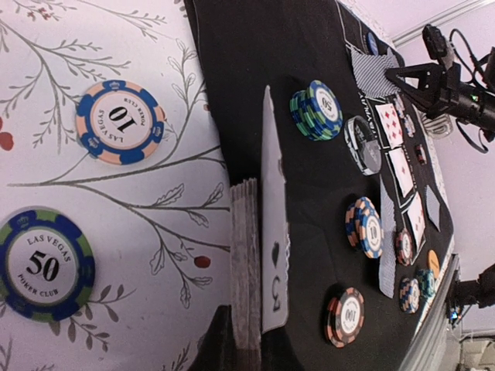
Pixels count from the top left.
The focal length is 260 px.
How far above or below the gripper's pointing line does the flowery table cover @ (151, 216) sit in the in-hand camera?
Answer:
up 1.2 inches
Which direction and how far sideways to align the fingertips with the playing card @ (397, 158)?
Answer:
right 8.1 inches
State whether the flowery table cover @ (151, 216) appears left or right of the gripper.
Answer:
left
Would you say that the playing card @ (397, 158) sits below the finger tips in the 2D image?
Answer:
no
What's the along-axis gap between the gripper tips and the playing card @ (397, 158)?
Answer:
9.3 inches
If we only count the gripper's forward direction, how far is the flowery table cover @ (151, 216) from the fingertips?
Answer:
1.0 inches
